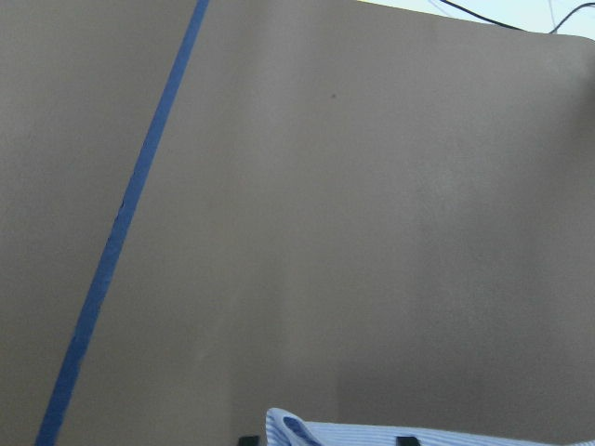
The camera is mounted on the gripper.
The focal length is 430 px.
A string stretched from the surface at (506, 175) to the surface at (84, 360) would measure 30 cm.
Measured from the camera, the surface at (251, 162) is 30 cm away.
The photo places the surface at (568, 230) at a depth of 30 cm.
